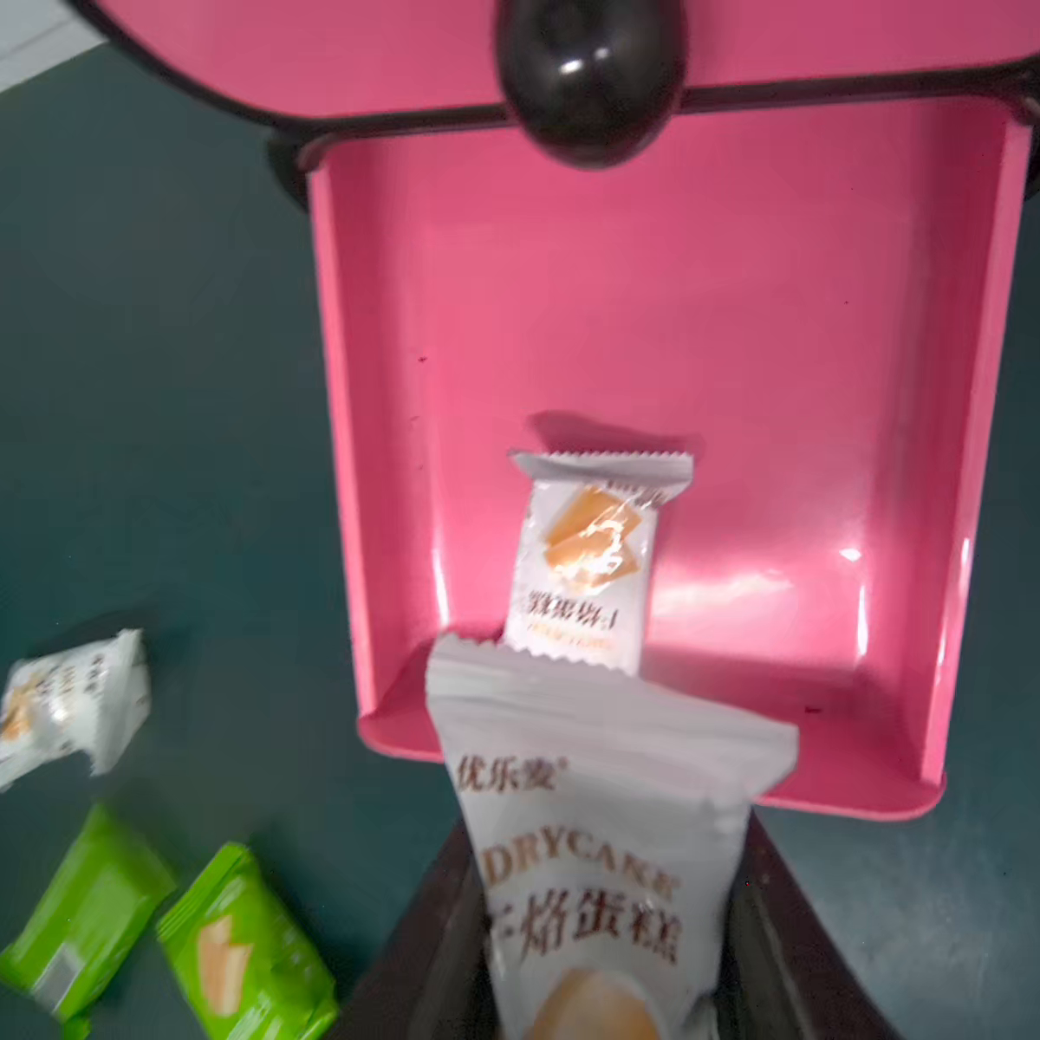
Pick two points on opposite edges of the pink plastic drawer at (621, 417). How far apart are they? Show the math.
Real span: about 17.1 cm
Edge pixels: (330, 379), (984, 465)
Span in pixels = sqrt((984 - 330)^2 + (465 - 379)^2) = 660 px
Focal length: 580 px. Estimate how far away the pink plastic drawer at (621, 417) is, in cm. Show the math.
Distance from the camera = focal length * real span / span in pixels = 580 * 17.1 / 660 = 15.0 cm
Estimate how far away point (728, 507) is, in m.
0.18
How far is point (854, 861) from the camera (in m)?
0.21
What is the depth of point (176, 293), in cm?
29.0
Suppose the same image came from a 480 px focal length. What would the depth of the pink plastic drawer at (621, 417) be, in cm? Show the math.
Distance from the camera = focal length * real span / span in pixels = 480 * 17.1 / 660 = 12.4 cm
